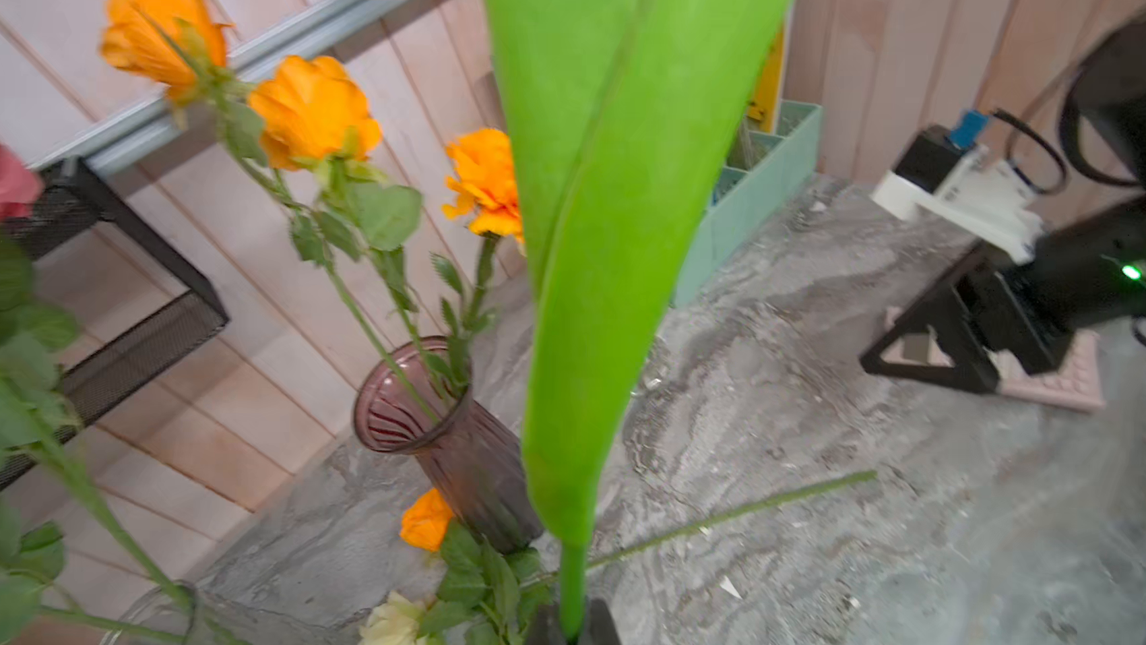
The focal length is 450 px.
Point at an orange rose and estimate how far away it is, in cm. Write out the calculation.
Location: (309, 102)
Endpoints: (265, 126), (365, 96)
Size in the image = sqrt((365 - 265)^2 + (126 - 96)^2) = 104 px
Physical size ≈ 6.7 cm
Depth = focal length * physical size / size in the image = 450 * 6.7 / 104 = 29.0 cm
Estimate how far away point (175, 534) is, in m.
0.56
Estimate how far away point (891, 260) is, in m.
0.54
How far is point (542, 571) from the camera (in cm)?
44.0
